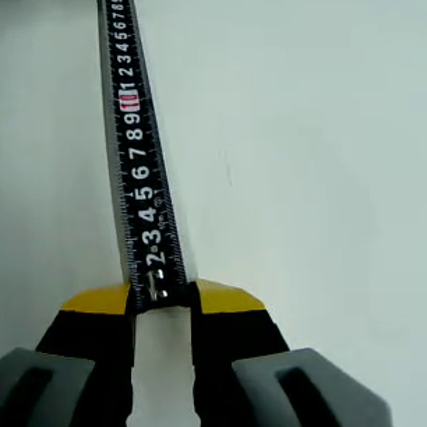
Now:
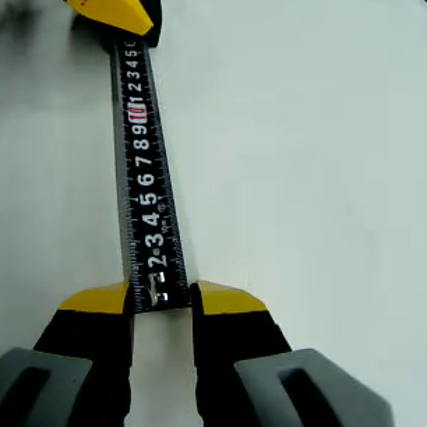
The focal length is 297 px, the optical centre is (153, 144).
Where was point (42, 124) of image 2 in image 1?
[40, 38]
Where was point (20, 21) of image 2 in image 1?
out of view
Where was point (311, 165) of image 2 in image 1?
[274, 59]
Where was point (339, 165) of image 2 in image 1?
[301, 61]
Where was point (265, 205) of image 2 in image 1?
[233, 87]
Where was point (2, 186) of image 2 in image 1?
[4, 87]
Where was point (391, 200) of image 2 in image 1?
[354, 94]
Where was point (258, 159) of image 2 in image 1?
[226, 53]
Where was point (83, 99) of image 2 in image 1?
[75, 17]
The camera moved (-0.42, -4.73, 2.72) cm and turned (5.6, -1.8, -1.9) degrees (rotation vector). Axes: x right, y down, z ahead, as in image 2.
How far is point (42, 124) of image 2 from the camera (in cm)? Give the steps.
Match in image 1: (40, 38)
Lens distortion: too large to triangulate
Depth ≈ 17.4 cm
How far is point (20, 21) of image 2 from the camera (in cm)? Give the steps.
Match in image 1: out of view, so can't triangulate
Depth ≈ 23.3 cm
